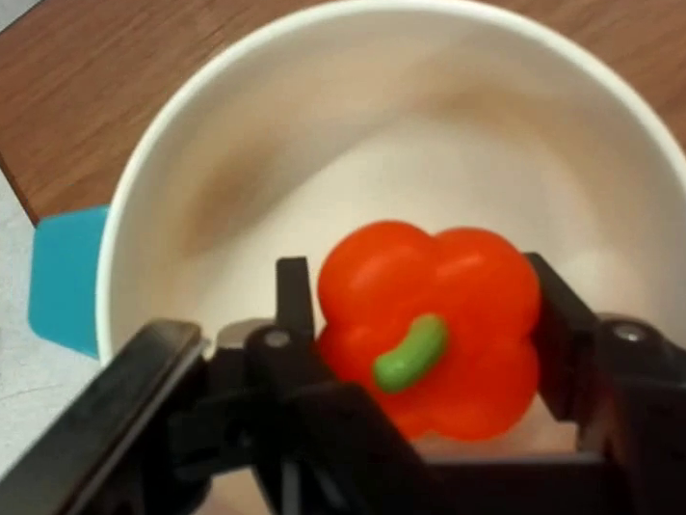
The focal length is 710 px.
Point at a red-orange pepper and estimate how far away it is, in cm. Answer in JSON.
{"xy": [403, 276], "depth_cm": 13.7}
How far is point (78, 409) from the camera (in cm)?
10.4
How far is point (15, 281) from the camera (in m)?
1.00
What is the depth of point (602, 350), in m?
0.12
